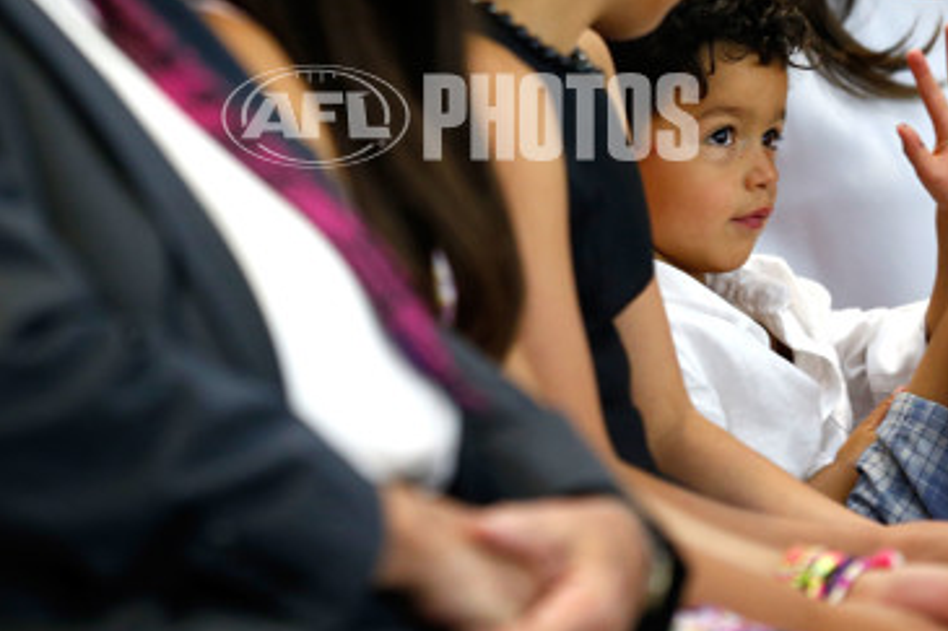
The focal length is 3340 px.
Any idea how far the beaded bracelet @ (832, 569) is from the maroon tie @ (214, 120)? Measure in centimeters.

64.0 cm

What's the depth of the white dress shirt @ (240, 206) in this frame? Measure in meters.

1.987 m

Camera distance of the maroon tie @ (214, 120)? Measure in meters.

2.059 m

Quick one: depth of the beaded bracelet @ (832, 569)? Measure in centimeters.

241.5 cm

